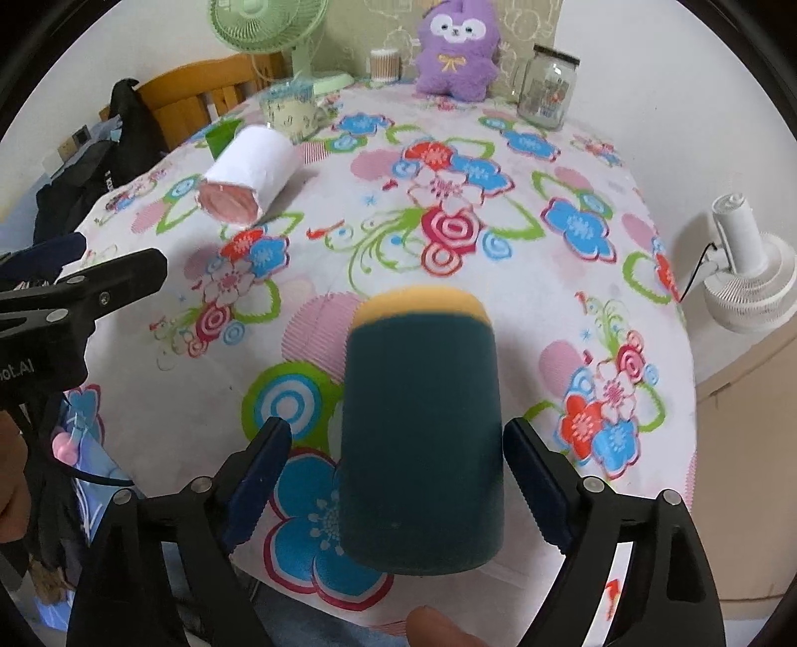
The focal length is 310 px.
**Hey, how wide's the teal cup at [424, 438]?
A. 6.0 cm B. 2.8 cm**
A

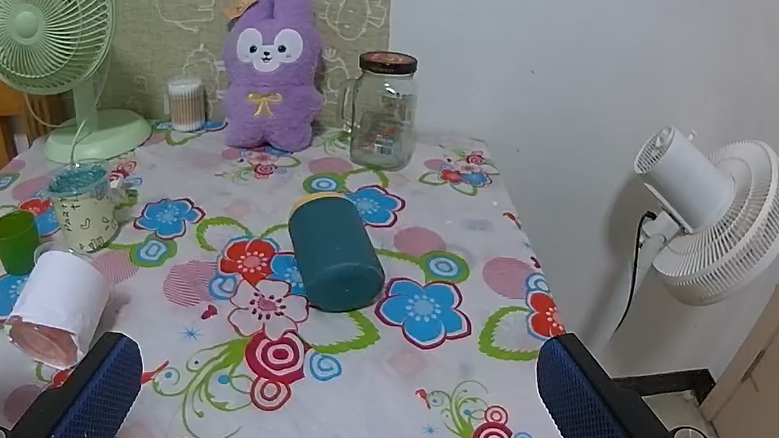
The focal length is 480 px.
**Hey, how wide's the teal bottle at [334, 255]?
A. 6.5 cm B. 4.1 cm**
A

